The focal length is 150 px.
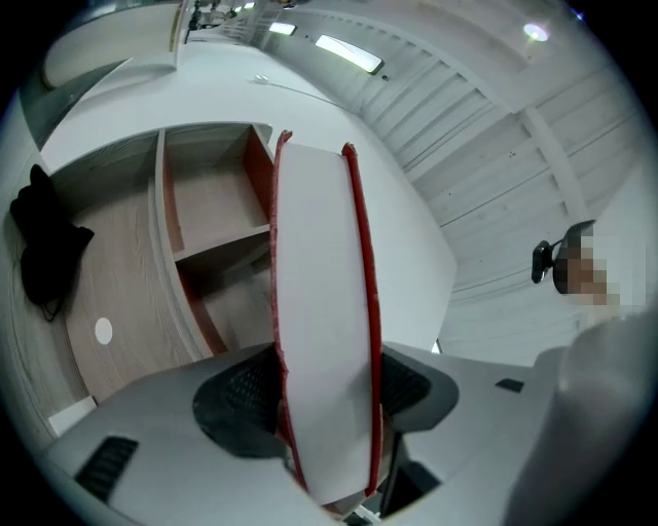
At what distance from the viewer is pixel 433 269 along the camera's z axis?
88.2cm

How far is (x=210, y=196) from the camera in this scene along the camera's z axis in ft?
1.045

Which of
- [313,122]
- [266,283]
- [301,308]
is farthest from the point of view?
[313,122]

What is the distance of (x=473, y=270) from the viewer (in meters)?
1.238

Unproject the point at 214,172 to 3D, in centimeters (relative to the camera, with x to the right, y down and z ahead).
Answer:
(-31.8, -25.7, 33.8)

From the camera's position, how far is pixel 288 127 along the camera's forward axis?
24.37 inches

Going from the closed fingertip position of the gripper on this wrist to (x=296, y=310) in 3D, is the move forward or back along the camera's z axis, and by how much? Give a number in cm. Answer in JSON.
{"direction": "back", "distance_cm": 3.2}

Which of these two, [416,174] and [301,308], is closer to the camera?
[301,308]

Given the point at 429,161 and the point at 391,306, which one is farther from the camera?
the point at 429,161

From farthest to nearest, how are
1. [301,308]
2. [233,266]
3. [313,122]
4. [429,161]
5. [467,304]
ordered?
[467,304]
[429,161]
[313,122]
[233,266]
[301,308]

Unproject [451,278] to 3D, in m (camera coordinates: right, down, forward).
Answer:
(0.997, 0.121, 1.058)

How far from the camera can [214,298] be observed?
26.7 centimetres

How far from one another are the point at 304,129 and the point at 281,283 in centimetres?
97.1

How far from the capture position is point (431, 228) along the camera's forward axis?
114.6 cm

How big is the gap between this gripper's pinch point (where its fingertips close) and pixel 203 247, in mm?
202

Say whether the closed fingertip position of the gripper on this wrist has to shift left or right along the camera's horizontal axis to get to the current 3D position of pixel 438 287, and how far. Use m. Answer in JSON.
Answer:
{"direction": "right", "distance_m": 0.678}

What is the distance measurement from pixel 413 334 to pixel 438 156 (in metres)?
1.410

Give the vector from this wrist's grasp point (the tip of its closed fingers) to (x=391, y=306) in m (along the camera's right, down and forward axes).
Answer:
(0.228, 0.108, 0.438)

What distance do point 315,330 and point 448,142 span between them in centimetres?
165.8

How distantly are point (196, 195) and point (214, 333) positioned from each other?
0.329m

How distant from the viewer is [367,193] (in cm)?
75.2

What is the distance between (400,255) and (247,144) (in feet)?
2.417

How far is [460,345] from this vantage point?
1504 mm

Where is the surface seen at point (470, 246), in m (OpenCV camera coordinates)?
(1.389, -0.176, 1.202)

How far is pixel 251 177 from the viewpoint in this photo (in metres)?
0.373

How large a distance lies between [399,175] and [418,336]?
130.2 cm

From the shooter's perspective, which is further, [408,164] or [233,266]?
[408,164]
